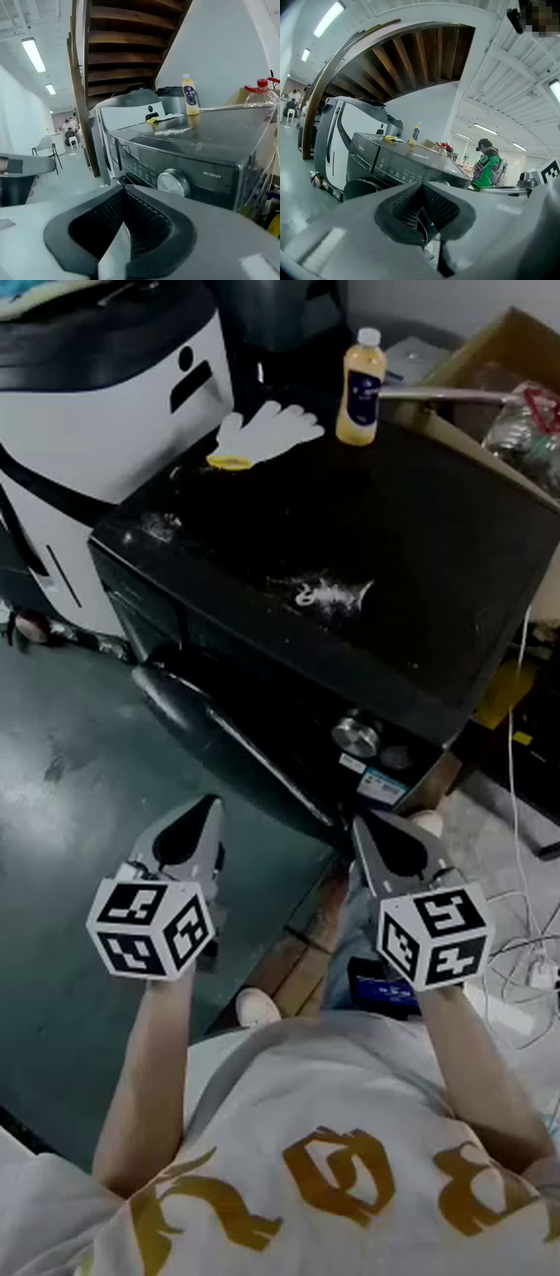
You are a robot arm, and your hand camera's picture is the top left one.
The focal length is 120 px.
Prompt: Between the knob at pixel (174, 183) and the spot at pixel (72, 134), what's the distance? (Unit: cm) Leave out the unit.
Response: 406

Prompt: Which of the knob at pixel (174, 183) and the spot at pixel (28, 84) is at the greater distance from the camera?
Response: spot at pixel (28, 84)

Prompt: So how far away from us is the spot at pixel (133, 72) in this picture? (Unit: cm) Leave out the unit.
Response: 169

Prompt: How far apart are the spot at pixel (28, 84) and the spot at pixel (53, 187) in real space, point to point? (Unit: cm) Leave out the unit.
Response: 277

